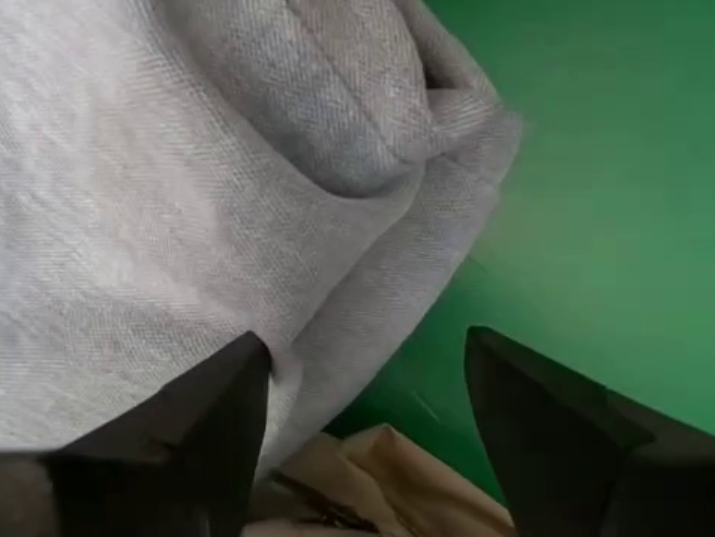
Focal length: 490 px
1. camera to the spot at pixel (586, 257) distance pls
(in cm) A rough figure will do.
About 17 centimeters from the camera.
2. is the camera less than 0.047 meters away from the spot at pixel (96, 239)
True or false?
false
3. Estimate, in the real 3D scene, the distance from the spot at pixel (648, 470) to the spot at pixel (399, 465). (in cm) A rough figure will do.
~12 centimeters
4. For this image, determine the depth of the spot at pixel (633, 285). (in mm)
Estimated at 169 millimeters.
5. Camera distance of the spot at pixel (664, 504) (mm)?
I'd estimate 52 millimeters.
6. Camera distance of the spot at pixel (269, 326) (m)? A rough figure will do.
Approximately 0.10 meters.
